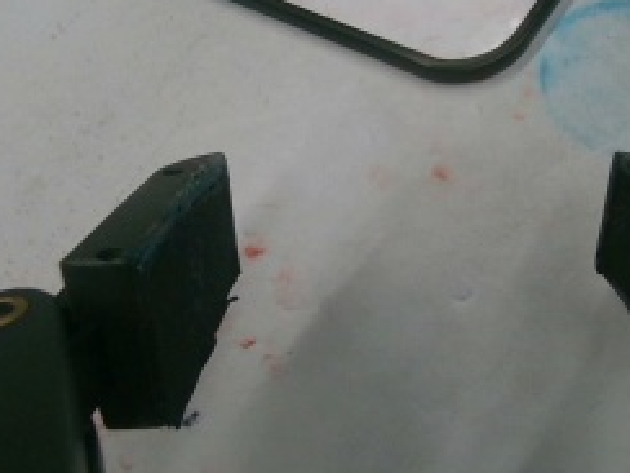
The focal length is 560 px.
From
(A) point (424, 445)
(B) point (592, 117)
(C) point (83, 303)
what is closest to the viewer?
(C) point (83, 303)

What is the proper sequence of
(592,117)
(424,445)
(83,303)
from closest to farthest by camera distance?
(83,303), (424,445), (592,117)

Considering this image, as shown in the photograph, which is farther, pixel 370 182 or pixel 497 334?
pixel 370 182

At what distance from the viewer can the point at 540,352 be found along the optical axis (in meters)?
0.103

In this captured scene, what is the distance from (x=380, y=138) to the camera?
13.4 cm

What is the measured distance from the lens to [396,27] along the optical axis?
14.6cm

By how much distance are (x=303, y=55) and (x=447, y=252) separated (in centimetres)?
7.0

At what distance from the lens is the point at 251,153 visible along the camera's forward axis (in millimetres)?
140

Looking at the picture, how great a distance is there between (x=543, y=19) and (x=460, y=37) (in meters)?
0.023

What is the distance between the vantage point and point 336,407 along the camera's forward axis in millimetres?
107

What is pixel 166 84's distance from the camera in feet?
0.518

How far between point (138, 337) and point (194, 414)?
0.137 ft

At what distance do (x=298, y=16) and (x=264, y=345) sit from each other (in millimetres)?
92

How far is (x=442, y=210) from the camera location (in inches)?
4.79

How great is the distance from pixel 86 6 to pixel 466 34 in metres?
0.117

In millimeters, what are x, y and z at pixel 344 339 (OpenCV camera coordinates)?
(6, 21, 113)

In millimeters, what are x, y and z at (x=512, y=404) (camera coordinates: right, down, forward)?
(37, 31, 100)

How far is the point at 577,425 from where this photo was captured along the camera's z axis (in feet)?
0.314

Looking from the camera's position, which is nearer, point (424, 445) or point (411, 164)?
point (424, 445)

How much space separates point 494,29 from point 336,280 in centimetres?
7.7

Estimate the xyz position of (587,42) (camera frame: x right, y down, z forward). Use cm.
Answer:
(7.0, -5.0, 13.5)

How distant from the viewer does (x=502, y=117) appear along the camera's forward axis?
13.0 cm

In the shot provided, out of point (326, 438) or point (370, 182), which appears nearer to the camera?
point (326, 438)
